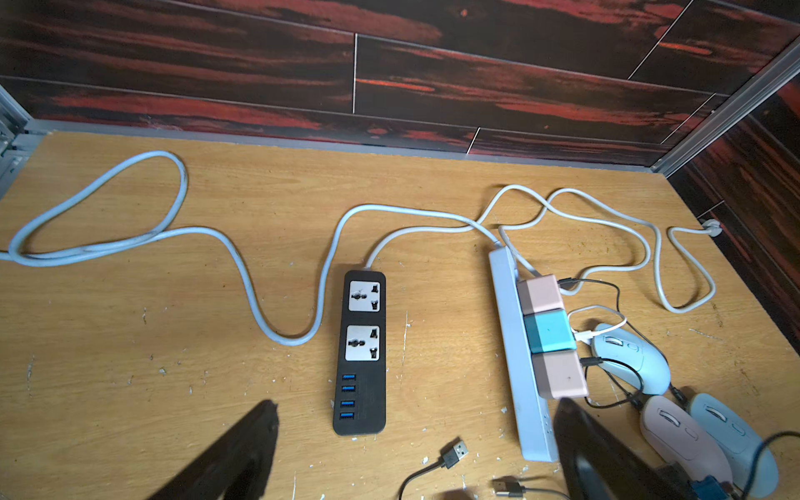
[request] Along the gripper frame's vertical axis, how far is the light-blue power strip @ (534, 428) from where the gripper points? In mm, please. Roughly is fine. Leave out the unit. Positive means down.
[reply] 177
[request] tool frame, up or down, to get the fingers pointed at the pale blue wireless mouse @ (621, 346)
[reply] down
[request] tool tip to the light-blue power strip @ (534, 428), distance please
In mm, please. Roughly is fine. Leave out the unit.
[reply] 240
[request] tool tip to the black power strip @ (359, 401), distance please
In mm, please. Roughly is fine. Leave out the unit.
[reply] 193
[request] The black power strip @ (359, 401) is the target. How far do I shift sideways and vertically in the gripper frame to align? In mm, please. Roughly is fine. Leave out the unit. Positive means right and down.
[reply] -47, 148
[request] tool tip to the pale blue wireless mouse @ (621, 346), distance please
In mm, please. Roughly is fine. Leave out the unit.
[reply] 378
